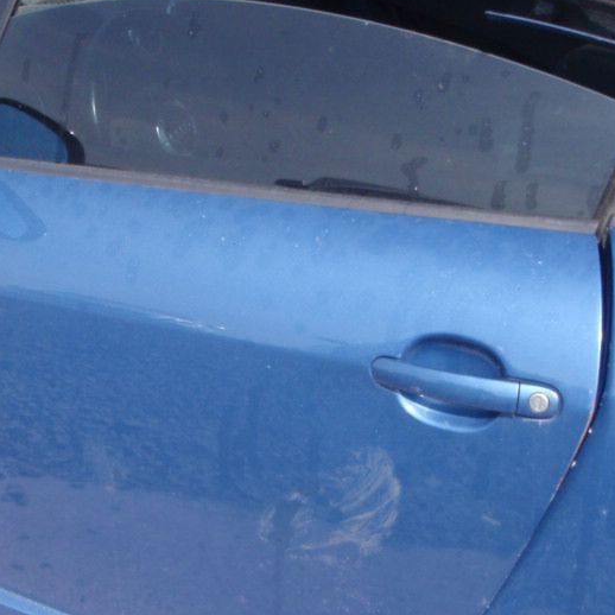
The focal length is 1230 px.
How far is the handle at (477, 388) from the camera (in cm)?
124.1
